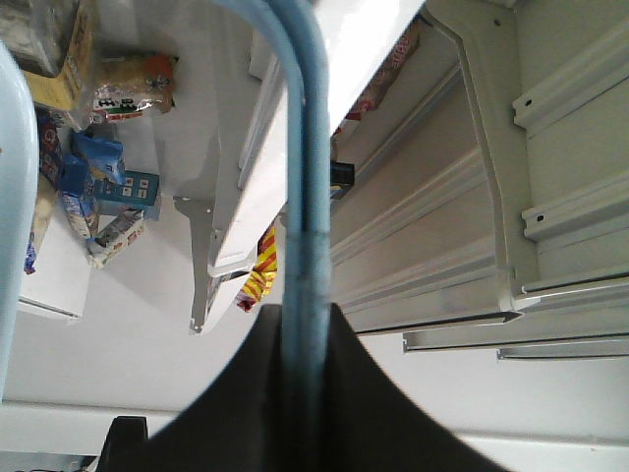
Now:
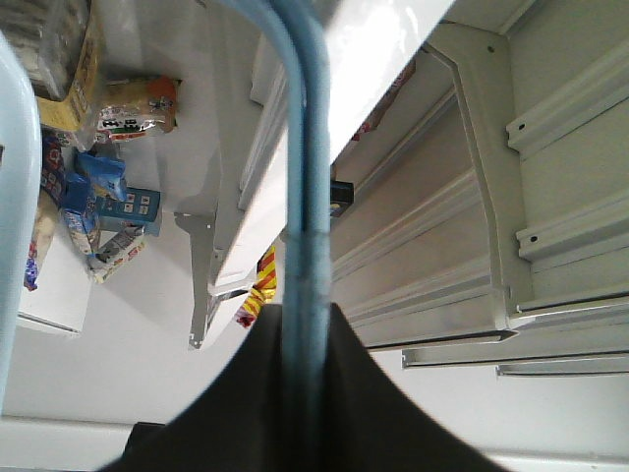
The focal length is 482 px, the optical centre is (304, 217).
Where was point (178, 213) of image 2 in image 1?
[177, 198]
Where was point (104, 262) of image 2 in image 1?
[104, 246]
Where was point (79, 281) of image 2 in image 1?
[78, 266]
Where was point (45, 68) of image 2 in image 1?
[37, 41]
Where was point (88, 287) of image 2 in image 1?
[88, 272]
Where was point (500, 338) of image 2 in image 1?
[504, 320]
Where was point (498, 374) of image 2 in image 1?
[499, 357]
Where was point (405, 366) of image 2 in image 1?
[406, 350]
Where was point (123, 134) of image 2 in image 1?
[120, 114]
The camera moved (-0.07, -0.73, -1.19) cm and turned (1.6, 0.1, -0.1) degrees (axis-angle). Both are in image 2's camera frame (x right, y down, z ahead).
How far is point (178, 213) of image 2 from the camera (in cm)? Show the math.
In image 1: (177, 198)
Lens distortion: small
With the camera's turn undone = (177, 198) rotated by (-1.6, -0.1, 0.1) degrees = (176, 211)
Shift in x = 176 − 178 = -2 px, too small to triangulate
Depth ≈ 135.0 cm
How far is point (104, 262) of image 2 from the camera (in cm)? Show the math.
In image 1: (104, 246)
Lens distortion: small
With the camera's turn undone = (104, 246) rotated by (-1.6, -0.1, 0.1) degrees = (103, 259)
Shift in y = 259 − 262 = -3 px, too small to triangulate
Depth ≈ 115.9 cm
